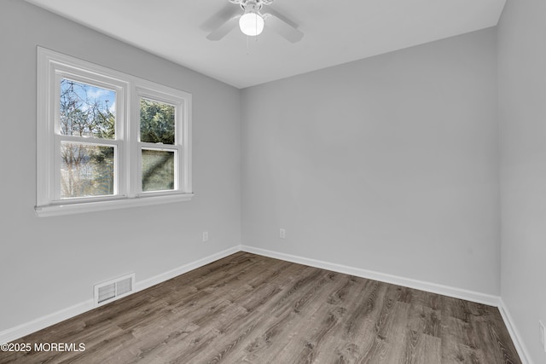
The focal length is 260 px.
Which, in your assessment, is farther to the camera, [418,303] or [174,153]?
[174,153]

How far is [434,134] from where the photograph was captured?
8.62 ft

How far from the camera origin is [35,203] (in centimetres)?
205

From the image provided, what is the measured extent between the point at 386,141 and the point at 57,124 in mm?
3227

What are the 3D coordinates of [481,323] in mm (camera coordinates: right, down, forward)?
(1723, 1170, 2111)

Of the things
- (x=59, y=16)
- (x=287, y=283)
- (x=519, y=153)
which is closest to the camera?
(x=519, y=153)

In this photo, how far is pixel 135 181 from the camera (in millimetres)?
2744

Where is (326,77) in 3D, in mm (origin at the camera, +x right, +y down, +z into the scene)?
(687, -1351, 3291)

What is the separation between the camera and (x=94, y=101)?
2.48 m

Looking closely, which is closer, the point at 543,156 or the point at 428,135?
the point at 543,156

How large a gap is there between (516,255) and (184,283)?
306 cm

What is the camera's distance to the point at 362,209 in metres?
3.06

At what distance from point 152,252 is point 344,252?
2.28m

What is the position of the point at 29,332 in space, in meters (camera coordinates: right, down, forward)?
(-1.90, 1.18, 1.99)

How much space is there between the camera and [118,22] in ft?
7.42

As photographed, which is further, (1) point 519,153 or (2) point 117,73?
(2) point 117,73

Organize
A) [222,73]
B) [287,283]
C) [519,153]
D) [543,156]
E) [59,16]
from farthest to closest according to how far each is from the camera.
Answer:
[222,73], [287,283], [59,16], [519,153], [543,156]

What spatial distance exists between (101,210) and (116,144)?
67 centimetres

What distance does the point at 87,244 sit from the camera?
2348 millimetres

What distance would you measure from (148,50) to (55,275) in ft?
7.74

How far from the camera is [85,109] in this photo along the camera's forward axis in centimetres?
242

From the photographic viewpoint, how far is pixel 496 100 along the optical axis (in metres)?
2.35

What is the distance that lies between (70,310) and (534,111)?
3.74 metres
